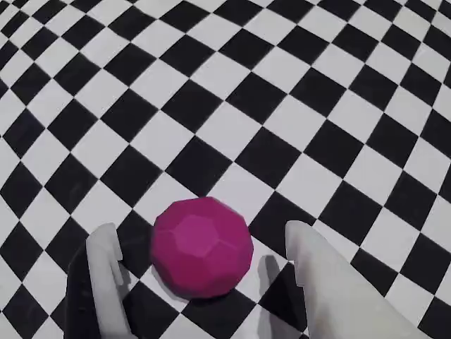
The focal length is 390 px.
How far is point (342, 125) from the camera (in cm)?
16.3
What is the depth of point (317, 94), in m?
0.169
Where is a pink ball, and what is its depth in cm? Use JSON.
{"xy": [204, 248], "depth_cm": 10.9}
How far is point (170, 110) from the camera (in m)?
0.162
